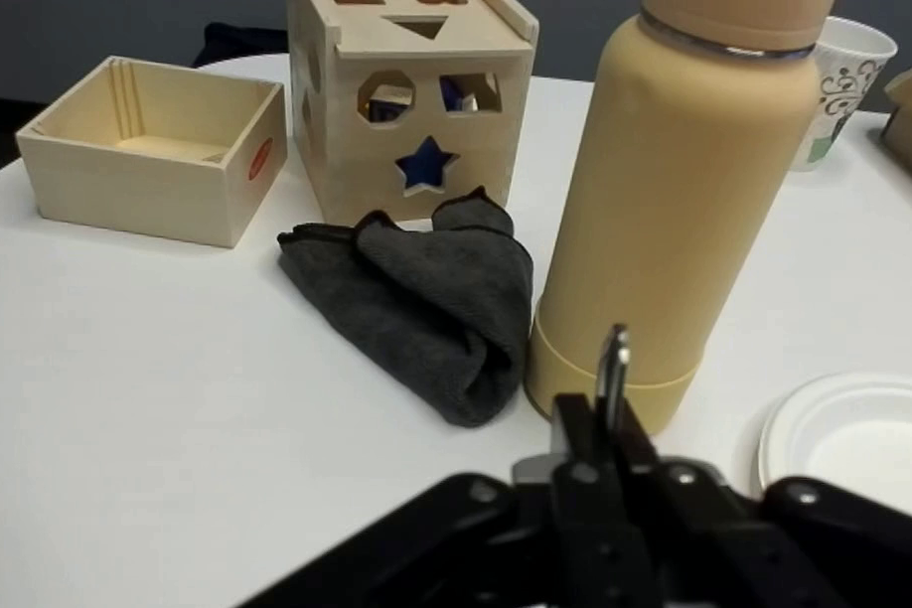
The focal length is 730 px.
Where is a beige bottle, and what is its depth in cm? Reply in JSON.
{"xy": [707, 82], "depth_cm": 27.3}
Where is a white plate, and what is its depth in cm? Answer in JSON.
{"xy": [906, 440], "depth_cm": 43.4}
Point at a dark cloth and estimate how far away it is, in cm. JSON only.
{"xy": [420, 291], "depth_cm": 42.4}
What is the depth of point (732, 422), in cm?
42.9
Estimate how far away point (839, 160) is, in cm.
69.9
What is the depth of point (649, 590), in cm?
9.1
